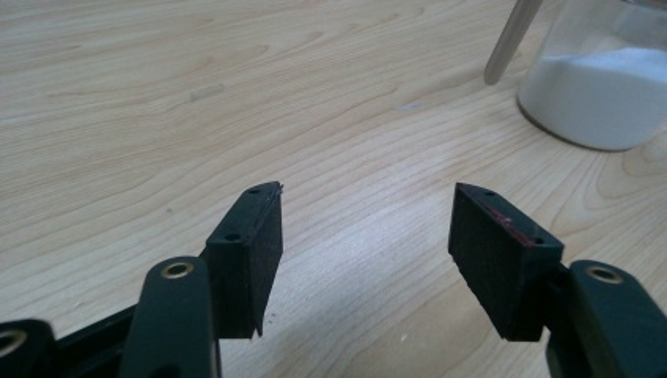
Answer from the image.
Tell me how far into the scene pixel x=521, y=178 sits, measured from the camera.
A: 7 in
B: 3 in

A

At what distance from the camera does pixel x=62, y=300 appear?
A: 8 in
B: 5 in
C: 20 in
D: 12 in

B

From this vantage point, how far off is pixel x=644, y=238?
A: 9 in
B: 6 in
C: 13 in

B

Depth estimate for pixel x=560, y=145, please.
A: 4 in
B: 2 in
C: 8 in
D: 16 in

C

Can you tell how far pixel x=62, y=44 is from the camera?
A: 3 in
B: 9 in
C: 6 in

B

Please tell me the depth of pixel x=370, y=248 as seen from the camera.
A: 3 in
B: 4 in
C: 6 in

C

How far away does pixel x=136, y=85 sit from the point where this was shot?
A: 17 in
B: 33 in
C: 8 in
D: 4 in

C

